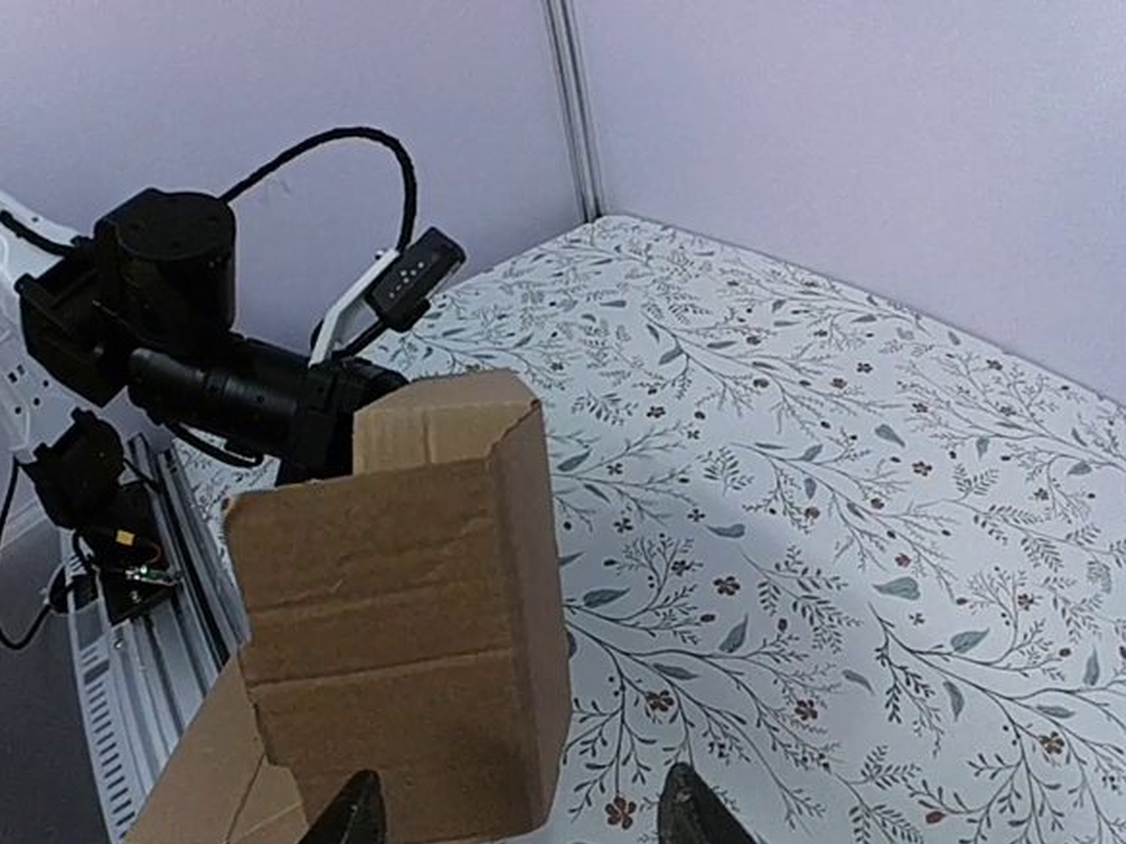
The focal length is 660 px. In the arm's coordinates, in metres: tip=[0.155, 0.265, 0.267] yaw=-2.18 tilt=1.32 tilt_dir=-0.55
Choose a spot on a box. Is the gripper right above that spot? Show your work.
Box: pixel (403, 656)
Going straight down, the gripper lands: below the image
Error right in the image ≈ -0.021 m
Error up in the image ≈ 0.030 m
Image right, in the arm's axes = (cos(yaw), sin(yaw)) = (cos(-2.18), sin(-2.18)) = (-0.572, -0.820)
Image up, in the arm's axes = (-sin(yaw), cos(yaw)) = (0.820, -0.572)
Move = error right × image right + error up × image up = -0.021 × (-0.572, -0.820) + 0.030 × (0.820, -0.572) = (0.037, 0.000) m
Goal = tip + move = (0.155, 0.265) + (0.037, 0.000) = (0.192, 0.265) m
Distance to move = √(0.037² + 0.000²) = 0.037 m
Lined up (within 0.02 m)? 0.037 ≥ 0.02, so no
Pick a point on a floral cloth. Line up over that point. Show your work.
Floral cloth: pixel (841, 521)
Going straight down, the gripper lands: below the image
Error right in the image ≈ 0.188 m
Error up in the image ≈ 0.269 m
Image right, in the arm's axes = (cos(yaw), sin(yaw)) = (cos(-2.18), sin(-2.18)) = (-0.572, -0.820)
Image up, in the arm's axes = (-sin(yaw), cos(yaw)) = (0.820, -0.572)
Move = error right × image right + error up × image up = 0.188 × (-0.572, -0.820) + 0.269 × (0.820, -0.572) = (0.113, -0.308) m
Goal = tip + move = (0.155, 0.265) + (0.113, -0.308) = (0.268, -0.043) m
Distance to move = √(0.113² + (-0.308)²) = 0.328 m
Lined up before moving (within 0.02 m)? 0.328 ≥ 0.02, so no
